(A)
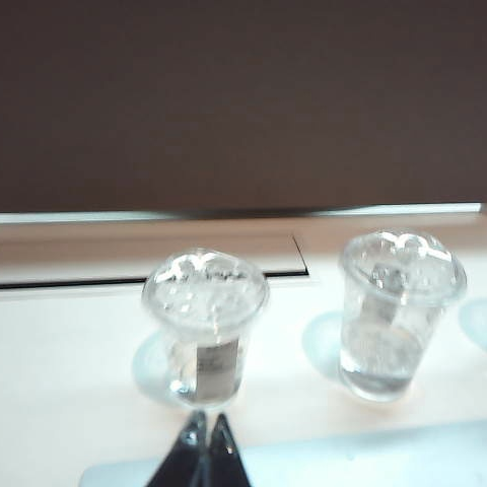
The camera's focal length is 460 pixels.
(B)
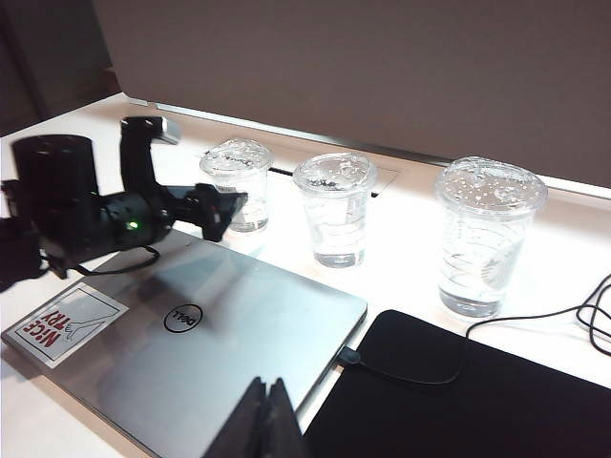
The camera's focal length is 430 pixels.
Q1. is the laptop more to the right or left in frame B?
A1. left

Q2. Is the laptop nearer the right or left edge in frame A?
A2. right

